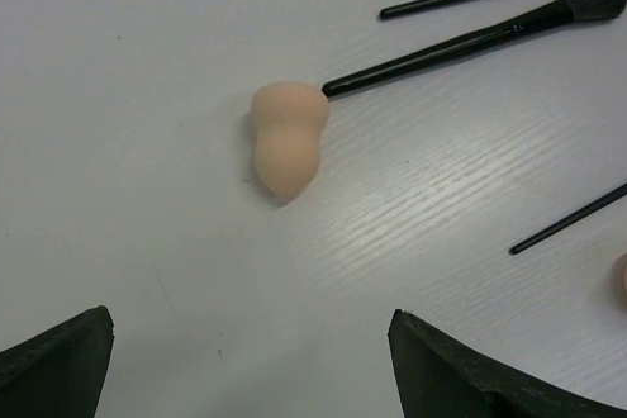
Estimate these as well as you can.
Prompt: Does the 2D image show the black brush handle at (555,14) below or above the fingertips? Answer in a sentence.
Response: In the 2D image, the black brush handle at (555,14) is above the fingertips.

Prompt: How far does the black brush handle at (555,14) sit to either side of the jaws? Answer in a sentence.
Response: Centering the tool tip on the black brush handle at (555,14) calls for a sideways translation of 161 mm right.

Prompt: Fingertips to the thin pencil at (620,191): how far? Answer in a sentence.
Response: From the end effector fingertips to the thin pencil at (620,191) it is 231 mm.

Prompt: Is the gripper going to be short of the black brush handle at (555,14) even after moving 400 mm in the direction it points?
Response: Nope.

